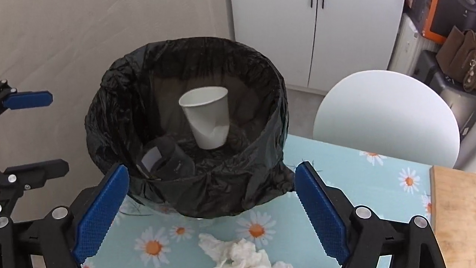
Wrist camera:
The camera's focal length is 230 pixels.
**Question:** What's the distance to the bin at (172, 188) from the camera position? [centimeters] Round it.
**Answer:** around 19 centimeters

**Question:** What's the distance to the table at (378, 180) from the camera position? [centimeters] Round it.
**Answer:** around 31 centimeters

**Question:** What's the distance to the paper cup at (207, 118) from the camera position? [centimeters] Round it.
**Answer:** around 36 centimeters

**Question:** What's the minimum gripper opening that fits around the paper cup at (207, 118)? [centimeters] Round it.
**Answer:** around 7 centimeters

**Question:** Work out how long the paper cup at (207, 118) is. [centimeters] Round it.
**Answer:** around 11 centimeters

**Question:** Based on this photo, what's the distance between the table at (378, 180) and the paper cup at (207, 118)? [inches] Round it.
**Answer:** around 13 inches

